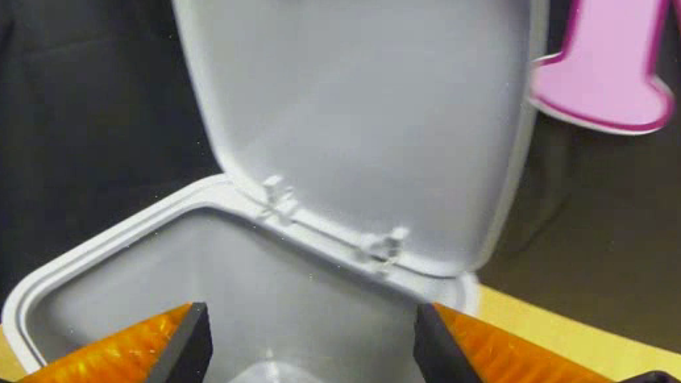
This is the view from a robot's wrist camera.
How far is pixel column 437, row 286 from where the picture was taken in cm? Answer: 19.0 cm
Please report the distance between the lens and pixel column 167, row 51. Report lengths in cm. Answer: 53.9 cm
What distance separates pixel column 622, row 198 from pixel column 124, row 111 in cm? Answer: 70.0 cm
